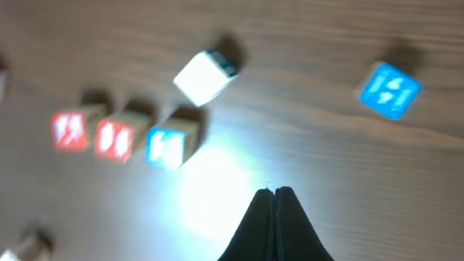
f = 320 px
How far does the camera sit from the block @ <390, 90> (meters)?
0.218 m.

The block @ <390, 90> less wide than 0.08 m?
Yes.

